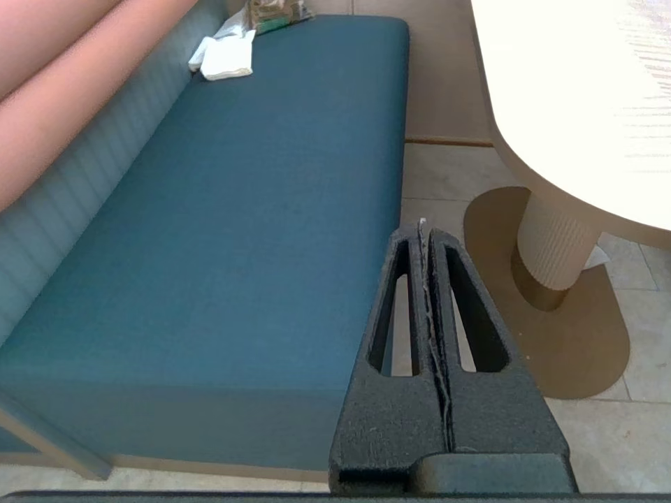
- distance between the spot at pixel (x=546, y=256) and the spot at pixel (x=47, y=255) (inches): 38.2
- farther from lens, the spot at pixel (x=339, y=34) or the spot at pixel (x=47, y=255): spot at pixel (x=339, y=34)
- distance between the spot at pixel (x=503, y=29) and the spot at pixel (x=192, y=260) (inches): 21.1
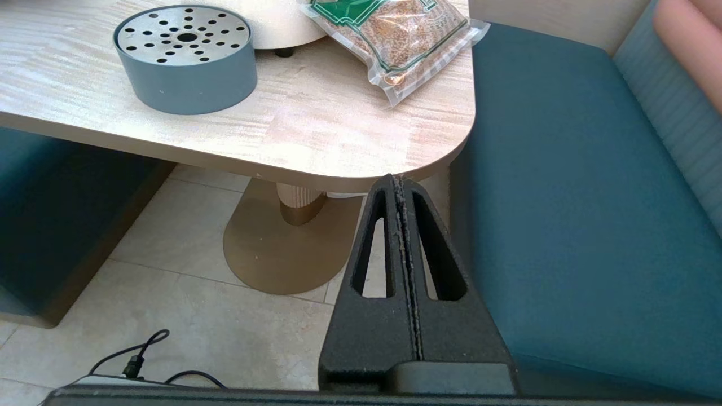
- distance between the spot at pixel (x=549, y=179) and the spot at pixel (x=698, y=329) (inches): 13.1
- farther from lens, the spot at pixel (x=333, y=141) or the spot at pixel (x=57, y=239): spot at pixel (x=57, y=239)
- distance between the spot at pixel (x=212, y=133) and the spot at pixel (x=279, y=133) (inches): 2.3
